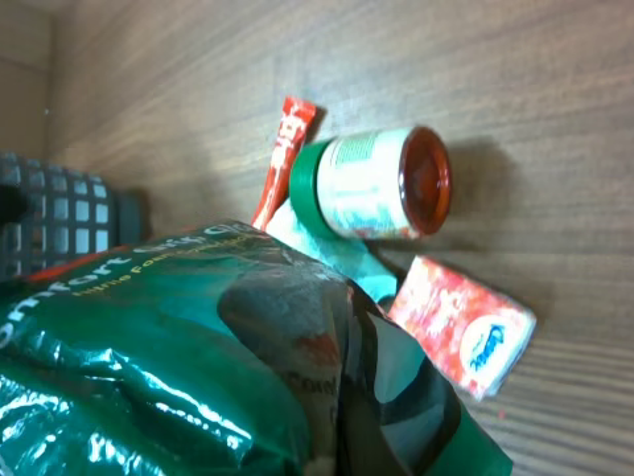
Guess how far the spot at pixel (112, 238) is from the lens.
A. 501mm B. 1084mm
A.

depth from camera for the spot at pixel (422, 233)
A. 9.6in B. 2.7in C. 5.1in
A.

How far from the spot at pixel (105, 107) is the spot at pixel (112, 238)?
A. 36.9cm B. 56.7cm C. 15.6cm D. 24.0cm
D.

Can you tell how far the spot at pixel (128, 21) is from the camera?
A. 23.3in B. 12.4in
A.

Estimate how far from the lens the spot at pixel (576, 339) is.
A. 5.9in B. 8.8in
B.

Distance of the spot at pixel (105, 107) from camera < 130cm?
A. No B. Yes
B.

